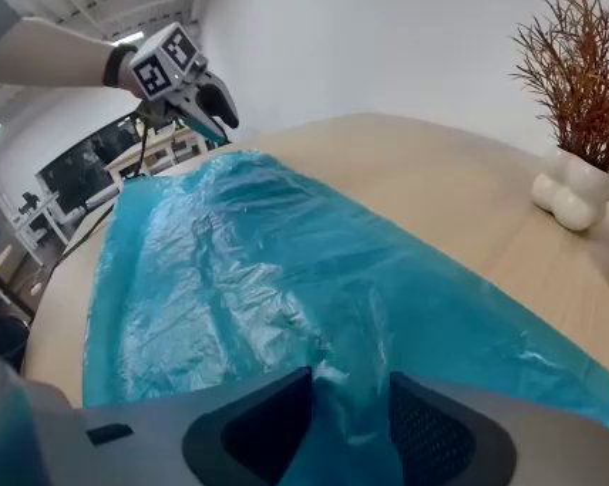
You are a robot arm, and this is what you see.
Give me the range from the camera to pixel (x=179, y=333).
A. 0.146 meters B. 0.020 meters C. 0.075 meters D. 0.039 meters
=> A. 0.146 meters
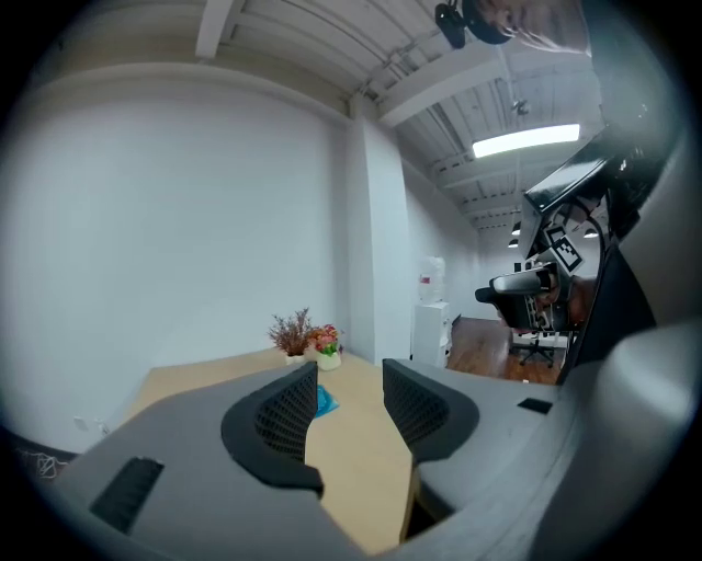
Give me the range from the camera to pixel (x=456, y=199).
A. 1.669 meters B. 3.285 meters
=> B. 3.285 meters
